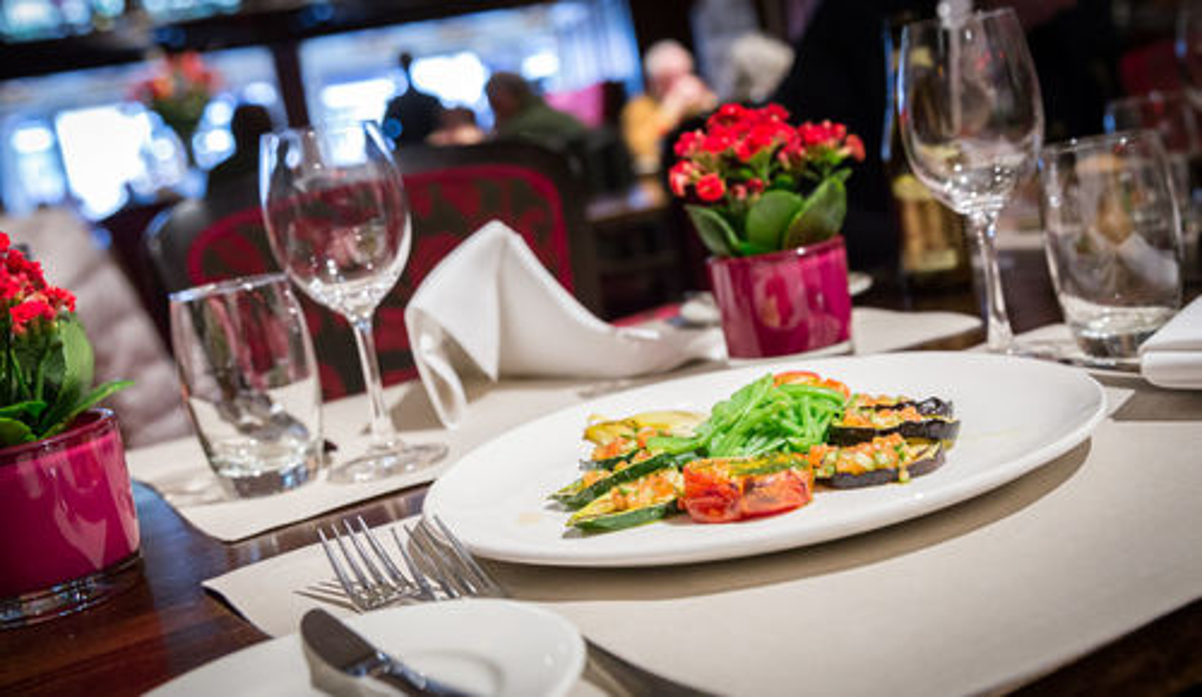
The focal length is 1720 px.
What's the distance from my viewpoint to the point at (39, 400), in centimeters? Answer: 80.4
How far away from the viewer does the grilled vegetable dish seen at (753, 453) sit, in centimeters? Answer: 75.5
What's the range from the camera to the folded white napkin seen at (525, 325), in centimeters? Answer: 107.1
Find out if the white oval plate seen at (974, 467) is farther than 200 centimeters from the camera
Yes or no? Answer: No
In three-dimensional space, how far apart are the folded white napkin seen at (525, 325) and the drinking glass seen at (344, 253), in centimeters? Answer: 16.0
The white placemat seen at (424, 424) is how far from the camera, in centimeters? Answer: 104.4
